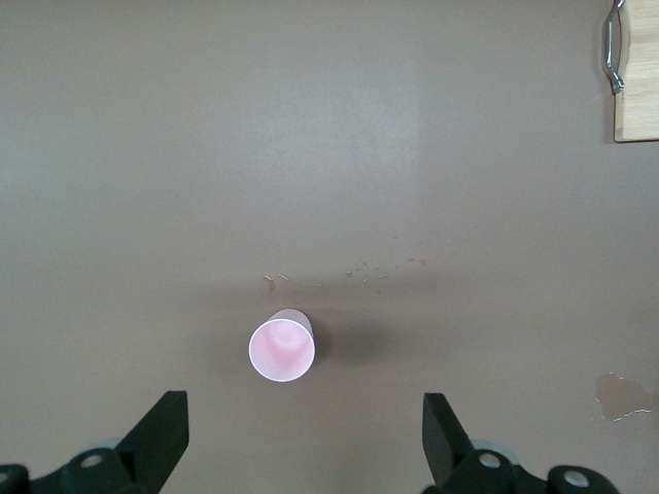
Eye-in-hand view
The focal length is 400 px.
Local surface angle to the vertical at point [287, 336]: 83°
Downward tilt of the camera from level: 83°
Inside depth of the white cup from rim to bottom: 2.9 in
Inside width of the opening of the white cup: 2.7 in
